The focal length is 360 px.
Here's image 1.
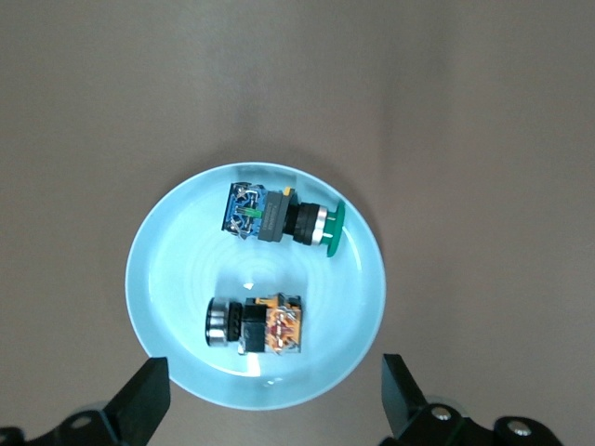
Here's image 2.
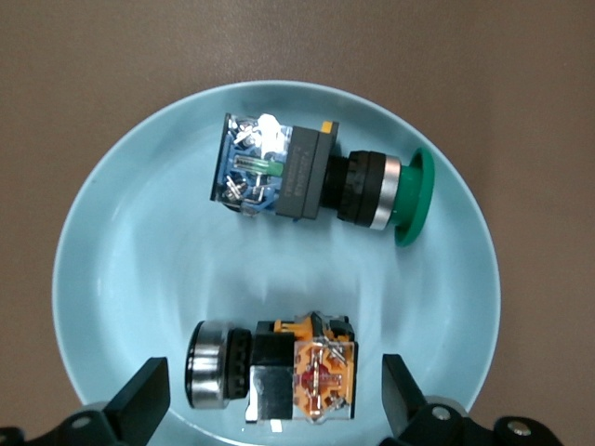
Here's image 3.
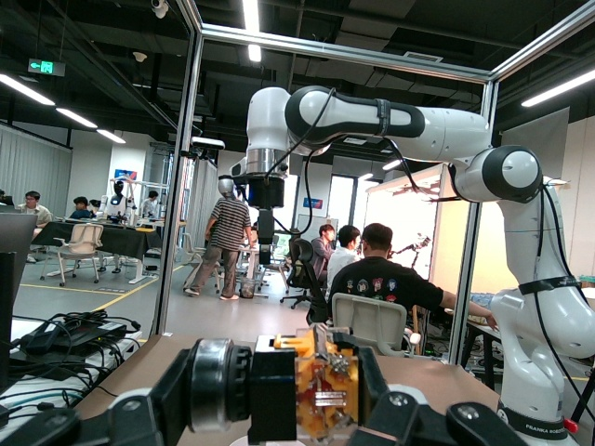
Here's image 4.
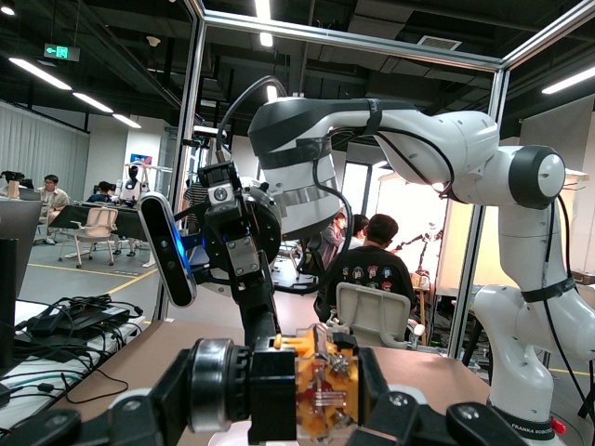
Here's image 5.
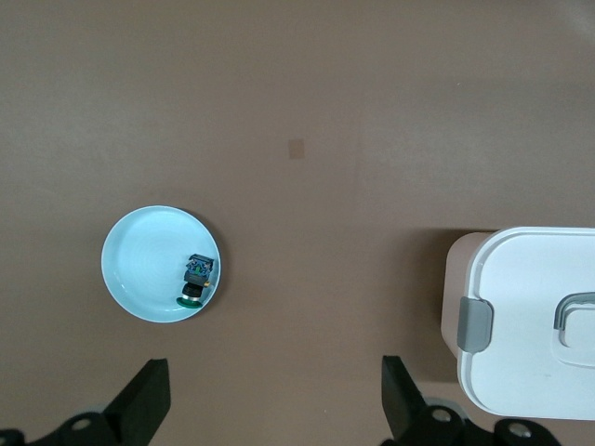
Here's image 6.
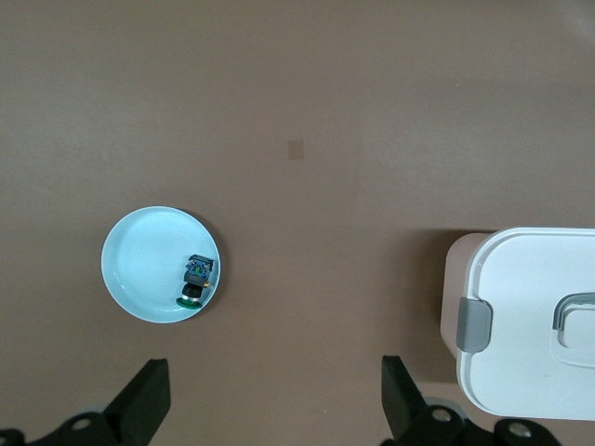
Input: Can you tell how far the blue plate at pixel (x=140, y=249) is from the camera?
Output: 22.5 in.
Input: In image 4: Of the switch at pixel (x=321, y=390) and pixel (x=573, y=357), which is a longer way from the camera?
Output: Pixel (x=573, y=357).
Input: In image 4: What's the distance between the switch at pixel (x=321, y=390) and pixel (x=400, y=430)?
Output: 1.9 in.
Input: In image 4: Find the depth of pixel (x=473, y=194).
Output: 24.6 in.
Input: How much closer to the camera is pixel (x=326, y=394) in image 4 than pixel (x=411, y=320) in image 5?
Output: 17.7 in.
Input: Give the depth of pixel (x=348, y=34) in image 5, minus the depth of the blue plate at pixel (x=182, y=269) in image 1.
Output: 10.4 in.
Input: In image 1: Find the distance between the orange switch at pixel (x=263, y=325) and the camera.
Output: 9.8 in.
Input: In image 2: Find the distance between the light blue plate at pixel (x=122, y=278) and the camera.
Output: 6.5 in.
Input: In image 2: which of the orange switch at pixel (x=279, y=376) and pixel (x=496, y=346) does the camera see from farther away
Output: Pixel (x=496, y=346).
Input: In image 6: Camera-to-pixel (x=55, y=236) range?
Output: 22.4 in.
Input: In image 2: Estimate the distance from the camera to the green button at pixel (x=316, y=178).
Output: 5.1 in.
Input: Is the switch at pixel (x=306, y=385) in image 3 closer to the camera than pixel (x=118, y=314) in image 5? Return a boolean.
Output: True
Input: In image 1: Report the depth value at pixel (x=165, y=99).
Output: 9.9 in.
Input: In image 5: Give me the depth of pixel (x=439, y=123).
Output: 21.7 in.
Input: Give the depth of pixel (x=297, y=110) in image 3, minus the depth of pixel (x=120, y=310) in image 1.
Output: 14.3 in.
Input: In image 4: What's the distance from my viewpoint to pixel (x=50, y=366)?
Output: 36.8 in.
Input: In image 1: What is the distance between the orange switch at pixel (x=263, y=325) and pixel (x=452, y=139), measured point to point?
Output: 7.5 in.
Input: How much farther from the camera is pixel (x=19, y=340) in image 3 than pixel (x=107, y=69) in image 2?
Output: 34.4 in.
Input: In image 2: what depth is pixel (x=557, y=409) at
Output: 6.7 in.
